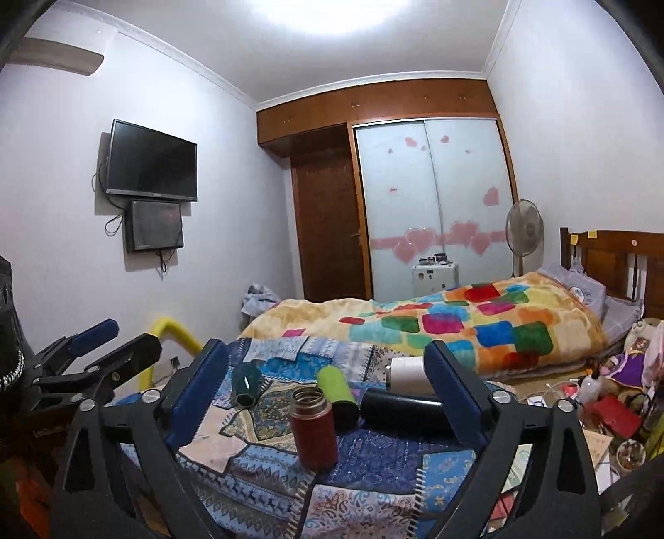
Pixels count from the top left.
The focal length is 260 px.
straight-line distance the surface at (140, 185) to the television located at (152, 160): 18.9 cm.
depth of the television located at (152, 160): 115.0 cm.
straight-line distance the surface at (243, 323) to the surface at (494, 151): 282.1 cm.
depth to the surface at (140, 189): 109.7 cm.
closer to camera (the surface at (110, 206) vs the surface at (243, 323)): The surface at (110, 206).
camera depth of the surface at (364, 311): 124.7 cm.
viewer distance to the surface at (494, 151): 182.9 cm.
